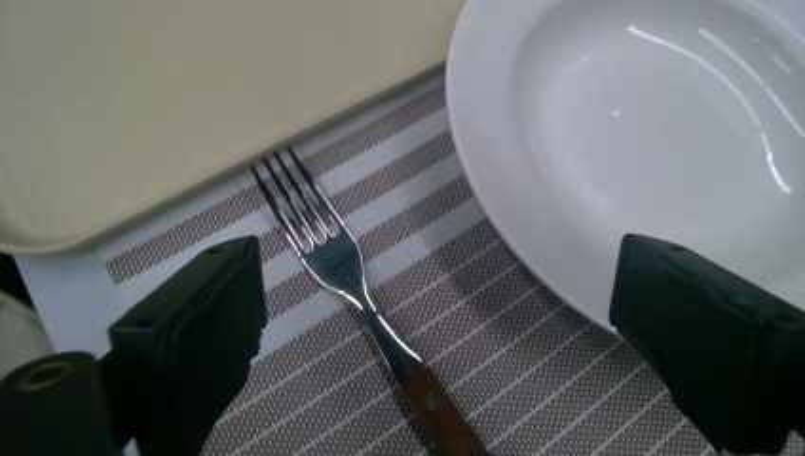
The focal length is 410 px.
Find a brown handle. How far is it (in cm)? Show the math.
Location: (454, 437)
Edge pixels: (428, 428), (456, 409)
Size in the image = √((456 - 428)² + (428 - 409)²) = 34 px
Physical size ≈ 1.3 cm
Depth = focal length · physical size / size in the image = 410 · 1.3 / 34 = 15.7 cm
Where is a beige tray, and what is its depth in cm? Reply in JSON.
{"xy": [154, 90], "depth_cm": 19.1}
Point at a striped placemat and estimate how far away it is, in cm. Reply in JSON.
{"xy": [557, 392], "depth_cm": 17.0}
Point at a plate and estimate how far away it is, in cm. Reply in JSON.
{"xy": [627, 99], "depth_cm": 20.6}
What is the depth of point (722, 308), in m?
0.067
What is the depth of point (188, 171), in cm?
18.2
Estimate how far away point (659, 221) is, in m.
0.189
